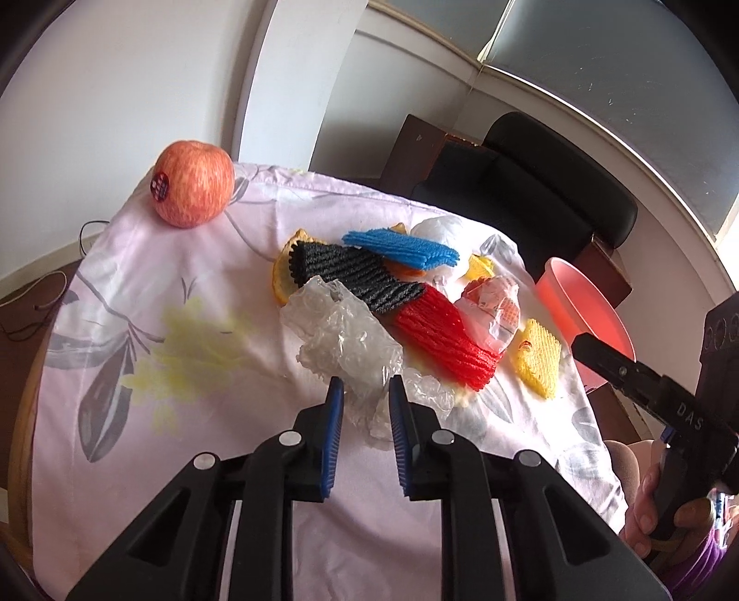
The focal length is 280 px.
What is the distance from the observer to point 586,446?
19.4 centimetres

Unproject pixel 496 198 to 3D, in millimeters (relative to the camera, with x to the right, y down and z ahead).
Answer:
(567, -506, 1087)

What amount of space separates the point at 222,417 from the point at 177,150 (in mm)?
206

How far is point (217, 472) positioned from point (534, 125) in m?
1.53

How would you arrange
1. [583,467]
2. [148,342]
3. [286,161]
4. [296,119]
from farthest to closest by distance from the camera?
[286,161]
[296,119]
[583,467]
[148,342]

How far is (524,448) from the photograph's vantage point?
17.9 centimetres

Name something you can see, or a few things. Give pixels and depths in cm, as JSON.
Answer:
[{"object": "apple", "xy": [191, 185], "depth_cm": 17.7}, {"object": "white plastic ball", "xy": [439, 234], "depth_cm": 24.5}, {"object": "printed wrapper", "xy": [492, 310], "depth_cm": 19.4}, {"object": "black chair", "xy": [531, 194], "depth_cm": 99.3}]

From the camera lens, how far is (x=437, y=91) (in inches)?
45.03

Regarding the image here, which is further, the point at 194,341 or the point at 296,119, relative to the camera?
the point at 296,119

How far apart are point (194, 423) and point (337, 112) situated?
128.5cm

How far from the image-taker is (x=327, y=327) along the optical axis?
0.402ft

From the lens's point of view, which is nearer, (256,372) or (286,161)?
(256,372)

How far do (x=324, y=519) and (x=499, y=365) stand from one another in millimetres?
194

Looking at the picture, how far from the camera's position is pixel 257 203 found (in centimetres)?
26.5

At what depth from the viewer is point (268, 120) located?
0.68m

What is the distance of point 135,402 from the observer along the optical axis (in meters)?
0.11

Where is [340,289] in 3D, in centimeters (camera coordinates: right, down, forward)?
(-1.3, -1.1, 13.5)

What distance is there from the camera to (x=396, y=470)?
0.480ft
